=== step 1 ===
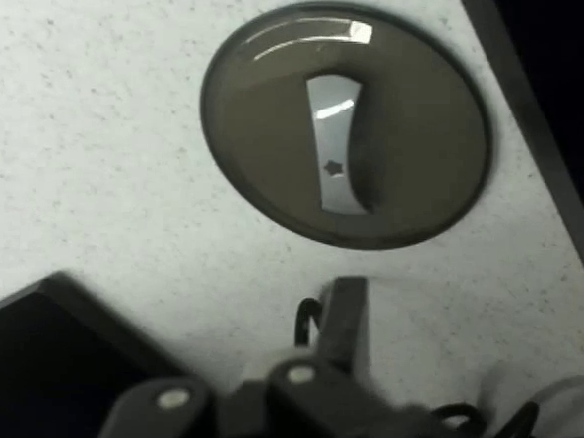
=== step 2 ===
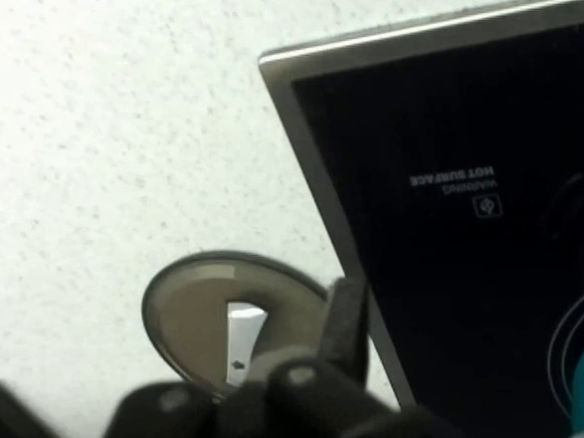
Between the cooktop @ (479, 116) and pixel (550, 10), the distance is 48 millimetres.
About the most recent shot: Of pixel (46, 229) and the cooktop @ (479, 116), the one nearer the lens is the cooktop @ (479, 116).
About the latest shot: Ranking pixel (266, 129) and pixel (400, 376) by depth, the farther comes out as pixel (400, 376).
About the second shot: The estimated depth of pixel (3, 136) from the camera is 347 millimetres.
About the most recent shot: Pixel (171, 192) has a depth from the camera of 338 millimetres.
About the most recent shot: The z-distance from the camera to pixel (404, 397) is 371 millimetres.
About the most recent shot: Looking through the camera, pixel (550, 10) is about 230 millimetres away.
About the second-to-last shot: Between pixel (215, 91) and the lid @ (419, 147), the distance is 79 millimetres.
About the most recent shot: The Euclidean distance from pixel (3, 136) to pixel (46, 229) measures 51 millimetres.
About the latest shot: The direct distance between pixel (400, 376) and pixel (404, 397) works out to 15 millimetres.
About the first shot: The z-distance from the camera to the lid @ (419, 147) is 267 millimetres.
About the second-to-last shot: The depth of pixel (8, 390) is 454 millimetres.
